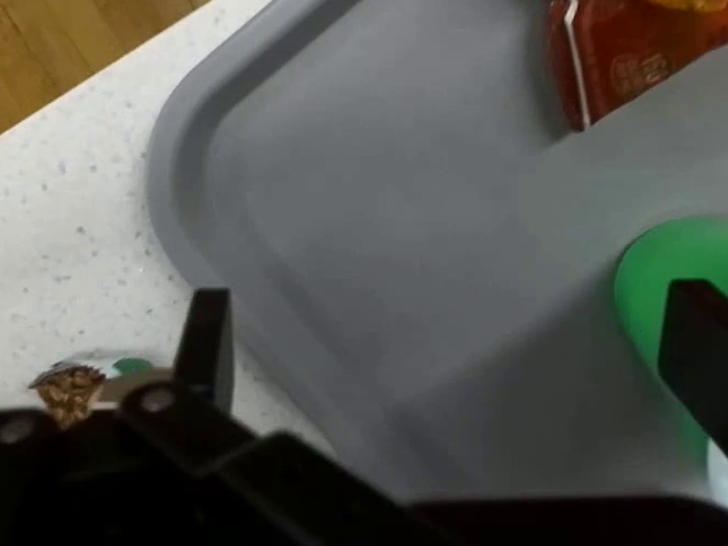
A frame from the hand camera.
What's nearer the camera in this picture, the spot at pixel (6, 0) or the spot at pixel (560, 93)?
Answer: The spot at pixel (560, 93).
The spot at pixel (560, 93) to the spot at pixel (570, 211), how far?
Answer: It's about 5.1 centimetres.
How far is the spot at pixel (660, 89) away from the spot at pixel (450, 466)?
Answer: About 17.7 centimetres apart.
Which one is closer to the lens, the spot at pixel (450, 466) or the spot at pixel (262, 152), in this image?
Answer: Should be the spot at pixel (262, 152).
